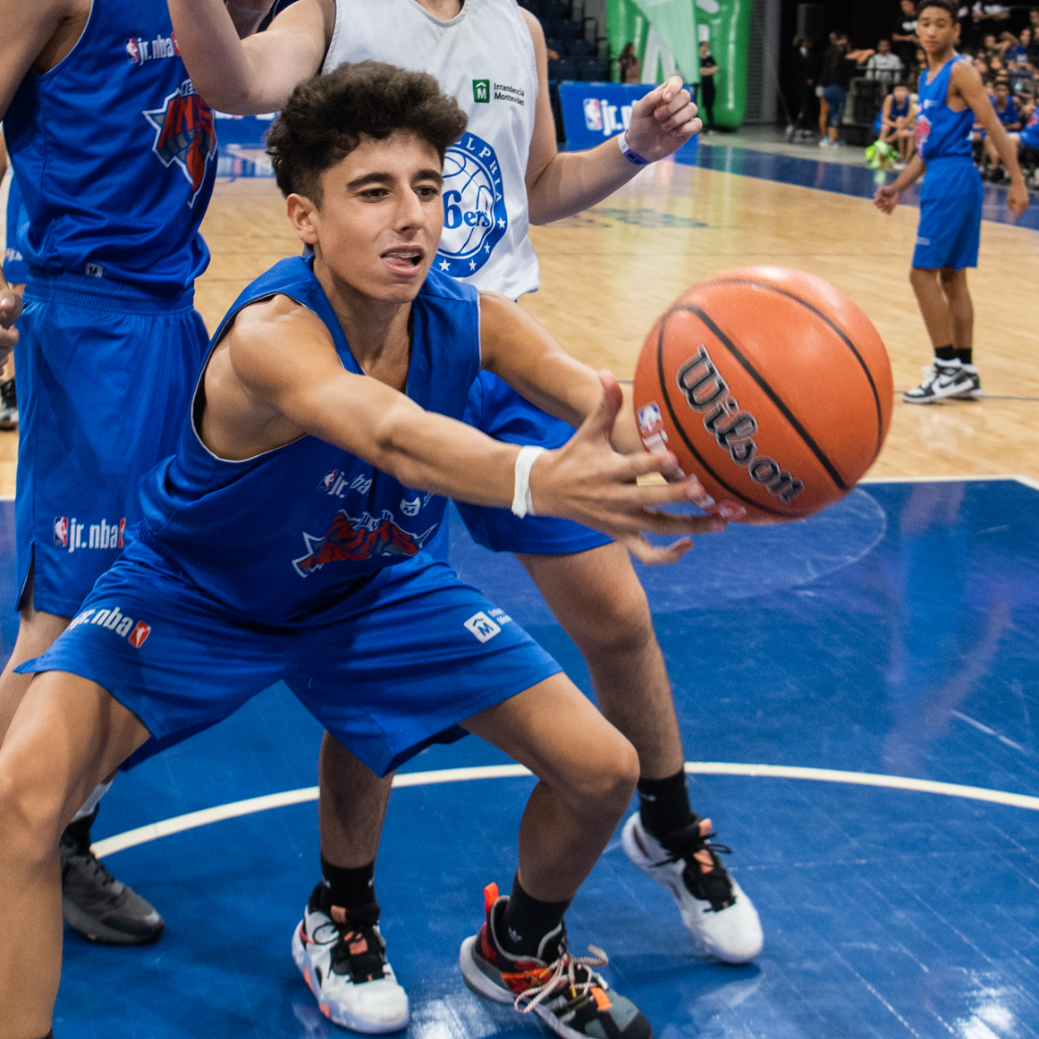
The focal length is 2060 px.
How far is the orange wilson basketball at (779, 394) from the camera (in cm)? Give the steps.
Endpoints: (633, 394), (893, 394)
Physical size ~ 29.0 cm
Apparent size = 893 - 633 = 260 px
Depth = focal length * physical size / apparent size = 2060 * 29.0 / 260 = 229.8 cm
